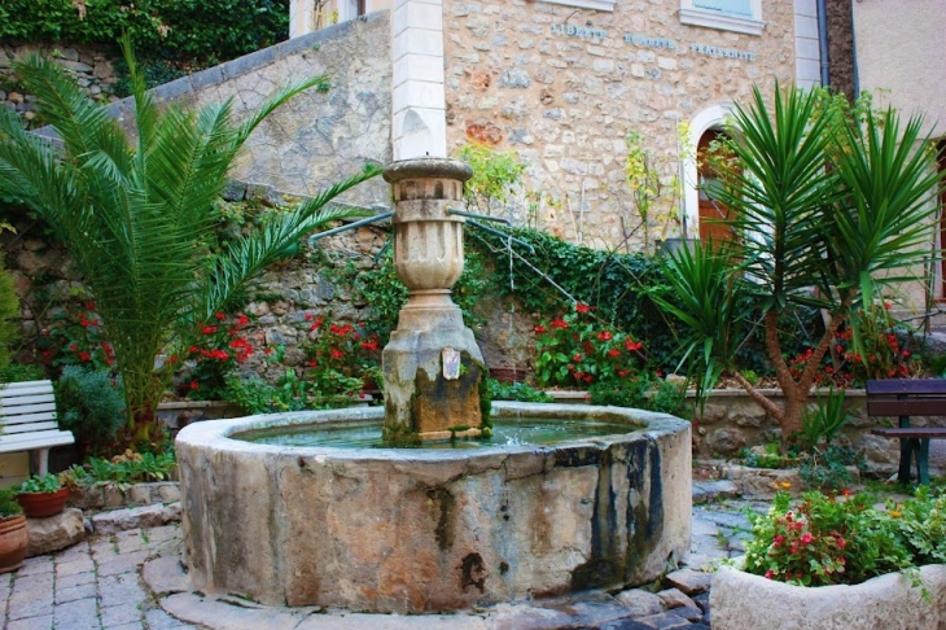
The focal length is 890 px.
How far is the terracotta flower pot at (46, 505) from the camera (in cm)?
475.8
